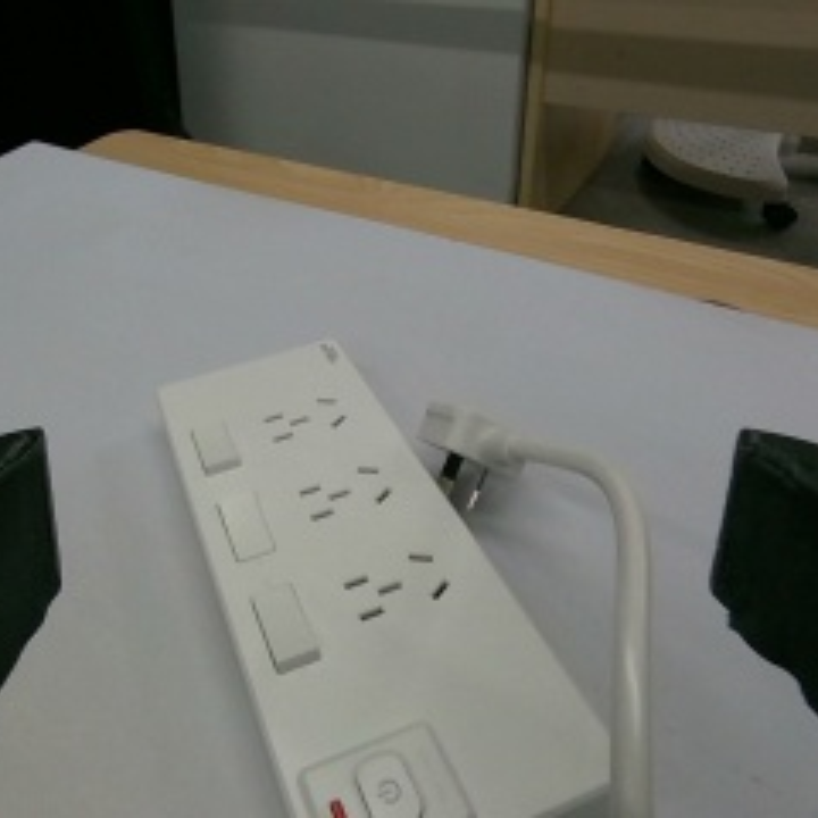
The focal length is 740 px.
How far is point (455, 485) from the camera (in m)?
0.277
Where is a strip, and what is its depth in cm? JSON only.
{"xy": [345, 564], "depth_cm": 24.3}
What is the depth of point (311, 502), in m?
0.265
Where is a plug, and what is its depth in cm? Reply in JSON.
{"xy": [448, 461], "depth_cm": 27.8}
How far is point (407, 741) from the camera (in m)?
0.198
